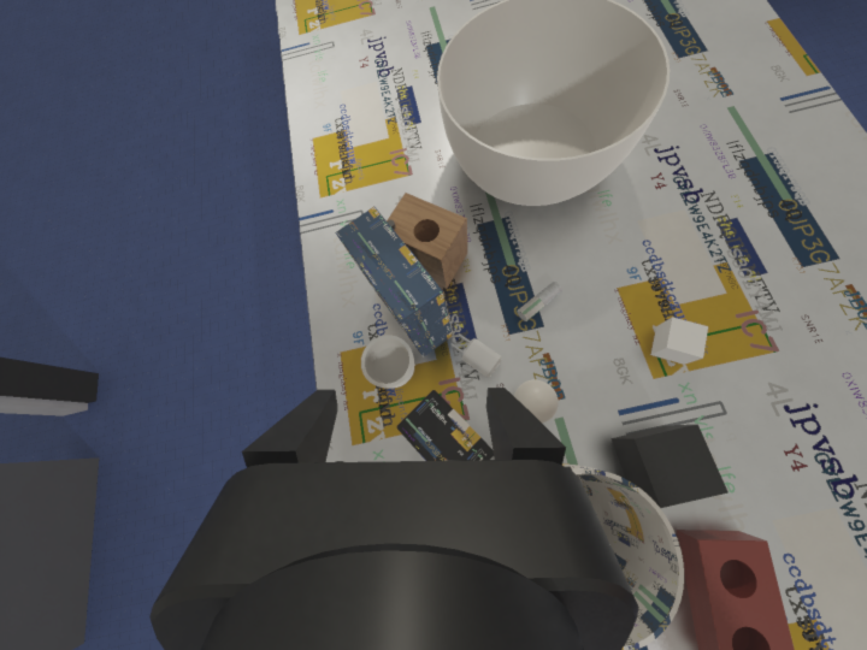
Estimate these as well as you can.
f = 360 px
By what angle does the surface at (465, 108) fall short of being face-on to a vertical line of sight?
66 deg.
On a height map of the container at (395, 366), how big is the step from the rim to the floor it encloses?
2.5 centimetres.
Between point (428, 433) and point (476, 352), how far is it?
9.4 centimetres.
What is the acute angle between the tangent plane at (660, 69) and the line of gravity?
2 deg.
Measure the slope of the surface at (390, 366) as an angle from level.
0 deg.
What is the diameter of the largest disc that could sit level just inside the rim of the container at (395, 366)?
4.5 centimetres.
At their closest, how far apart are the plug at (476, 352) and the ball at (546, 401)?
2.8 centimetres.
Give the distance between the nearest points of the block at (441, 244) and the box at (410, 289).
0.5 centimetres.
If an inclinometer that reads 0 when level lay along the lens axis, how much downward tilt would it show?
72 deg.
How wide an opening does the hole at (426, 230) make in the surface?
2.5 centimetres.
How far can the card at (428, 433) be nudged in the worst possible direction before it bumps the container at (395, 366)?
2.4 centimetres.
